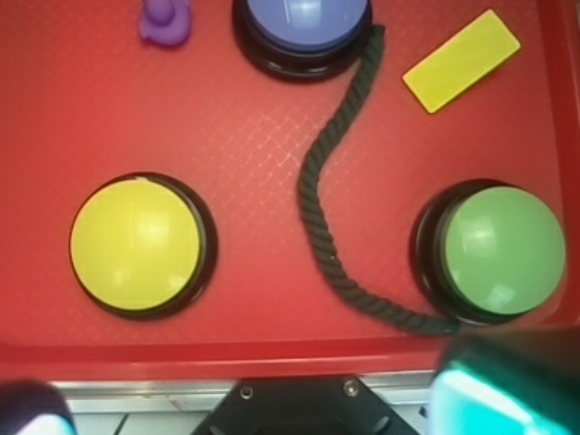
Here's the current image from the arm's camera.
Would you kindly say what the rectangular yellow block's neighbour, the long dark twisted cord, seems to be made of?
It seems to be made of twisted fibre strands, like a rope.
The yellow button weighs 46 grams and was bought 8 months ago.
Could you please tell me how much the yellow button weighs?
The yellow button weighs 46 grams.
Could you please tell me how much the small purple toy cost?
Sorry, I can't tell from the photo.
How much distance separates the camera from the red tray located at (8, 69)? In centimeters, please. Tell me briefly.
Depth: 29.5 centimeters.
distance camera the small flat yellow block located at (460, 60)
In centimeters, please. Tell me briefly.
I'd estimate 30.7 centimeters.
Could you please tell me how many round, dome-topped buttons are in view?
There are three round, dome-topped buttons in view.
